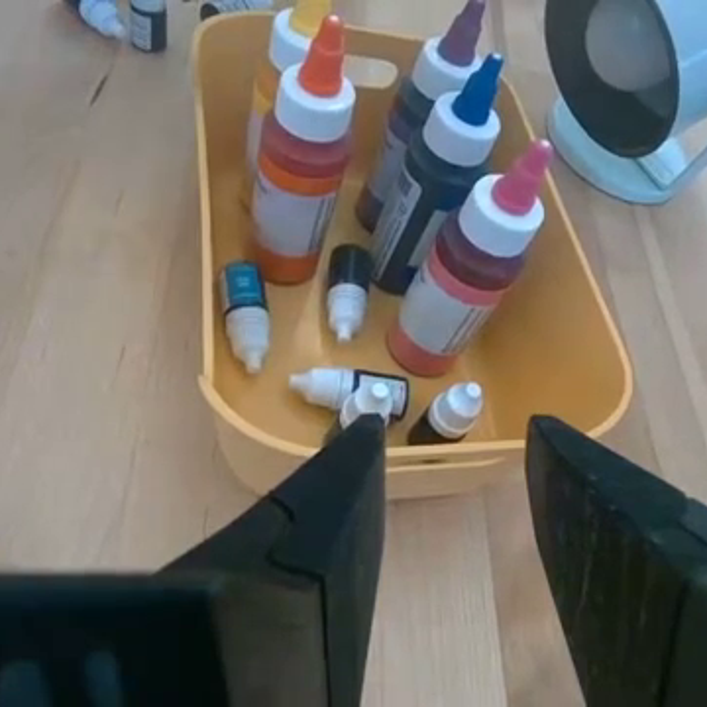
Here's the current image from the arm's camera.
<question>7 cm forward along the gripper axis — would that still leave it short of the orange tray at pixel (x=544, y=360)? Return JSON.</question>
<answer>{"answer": true}</answer>
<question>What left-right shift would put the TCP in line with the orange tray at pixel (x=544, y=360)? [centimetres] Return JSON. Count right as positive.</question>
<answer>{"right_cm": 5.0}</answer>
